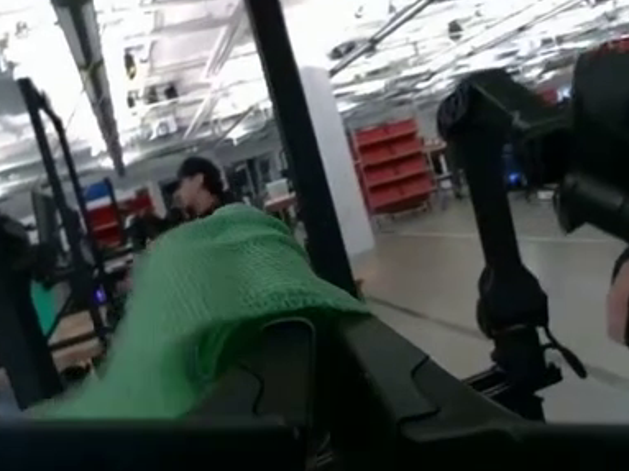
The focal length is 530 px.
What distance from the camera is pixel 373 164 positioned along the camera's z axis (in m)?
5.673

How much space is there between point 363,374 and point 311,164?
0.588 meters

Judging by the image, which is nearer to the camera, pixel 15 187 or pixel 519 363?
pixel 519 363

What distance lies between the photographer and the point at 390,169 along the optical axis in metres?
5.718

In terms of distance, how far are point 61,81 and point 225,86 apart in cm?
154.3

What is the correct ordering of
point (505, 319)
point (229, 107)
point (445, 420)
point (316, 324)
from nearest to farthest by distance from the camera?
point (445, 420), point (316, 324), point (505, 319), point (229, 107)

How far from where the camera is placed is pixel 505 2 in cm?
554.0

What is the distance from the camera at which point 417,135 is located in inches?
227.65

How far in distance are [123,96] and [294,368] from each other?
539.9cm

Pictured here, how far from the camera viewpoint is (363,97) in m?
5.609

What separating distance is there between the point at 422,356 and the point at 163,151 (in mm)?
5354

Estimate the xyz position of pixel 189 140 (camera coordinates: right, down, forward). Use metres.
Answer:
(-1.250, -0.951, 5.211)

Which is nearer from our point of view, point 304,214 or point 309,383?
point 309,383

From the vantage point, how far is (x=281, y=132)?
647 millimetres

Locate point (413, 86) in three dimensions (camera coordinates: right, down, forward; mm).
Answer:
(1029, -1582, 5701)

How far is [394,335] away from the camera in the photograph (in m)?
0.085

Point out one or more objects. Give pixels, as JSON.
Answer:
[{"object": "person", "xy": [186, 189]}, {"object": "bandage", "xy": [183, 319]}]

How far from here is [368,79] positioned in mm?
5586
